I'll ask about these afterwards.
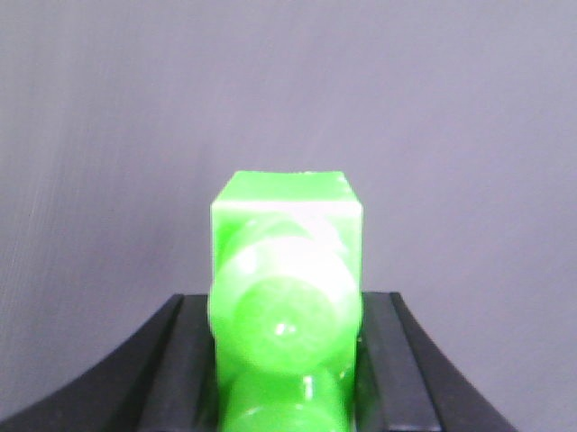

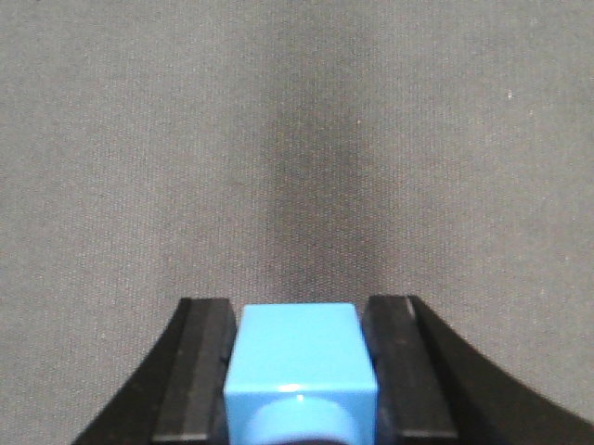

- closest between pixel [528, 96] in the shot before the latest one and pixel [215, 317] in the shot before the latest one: Pixel [215, 317] in the shot before the latest one
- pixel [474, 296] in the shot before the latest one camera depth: 29.5 cm
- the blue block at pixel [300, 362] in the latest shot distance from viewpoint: 8.7 cm
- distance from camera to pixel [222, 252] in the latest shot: 26.0 cm
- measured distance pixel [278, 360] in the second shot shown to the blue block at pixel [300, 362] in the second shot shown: 0.4 cm
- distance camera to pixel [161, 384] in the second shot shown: 8.0 cm
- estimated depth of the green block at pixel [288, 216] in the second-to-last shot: 9.6 cm
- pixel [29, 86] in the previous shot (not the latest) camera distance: 31.8 cm
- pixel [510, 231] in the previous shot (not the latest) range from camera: 31.7 cm
